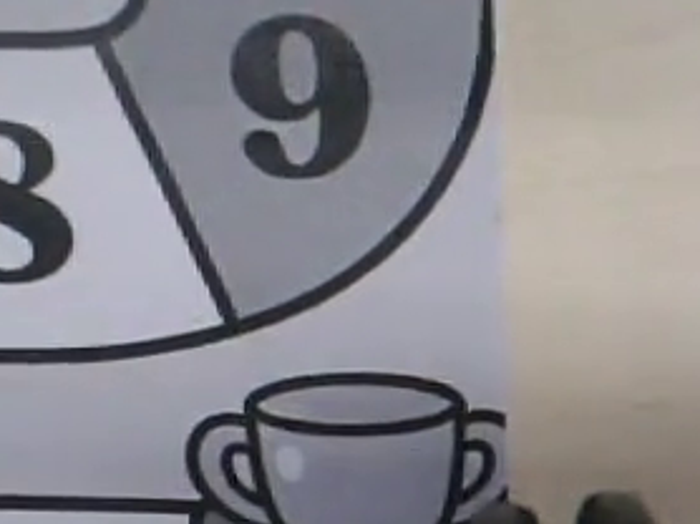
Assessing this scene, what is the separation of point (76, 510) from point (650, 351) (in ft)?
0.297

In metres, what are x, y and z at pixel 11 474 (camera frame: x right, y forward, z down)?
(-0.051, 0.197, 0.032)

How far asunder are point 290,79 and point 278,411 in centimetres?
4.9

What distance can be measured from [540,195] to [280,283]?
0.131ft

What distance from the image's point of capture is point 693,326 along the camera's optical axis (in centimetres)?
17.4

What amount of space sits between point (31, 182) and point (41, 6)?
0.025 metres

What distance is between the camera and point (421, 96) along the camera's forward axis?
174 mm

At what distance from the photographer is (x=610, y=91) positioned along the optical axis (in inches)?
6.68

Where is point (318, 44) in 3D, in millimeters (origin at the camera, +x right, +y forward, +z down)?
(-4, 175, -30)

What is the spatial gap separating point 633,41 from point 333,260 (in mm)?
53

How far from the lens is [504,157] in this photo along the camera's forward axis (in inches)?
6.85

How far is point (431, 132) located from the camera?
0.574 feet

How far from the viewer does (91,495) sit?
195 mm

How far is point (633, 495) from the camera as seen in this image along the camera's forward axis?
0.592 ft

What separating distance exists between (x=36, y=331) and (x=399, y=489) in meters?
0.058

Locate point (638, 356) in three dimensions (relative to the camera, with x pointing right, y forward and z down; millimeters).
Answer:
(42, 176, 14)

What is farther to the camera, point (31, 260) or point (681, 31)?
point (31, 260)

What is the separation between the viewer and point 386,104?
0.175m

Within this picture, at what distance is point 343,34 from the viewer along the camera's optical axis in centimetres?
17.4
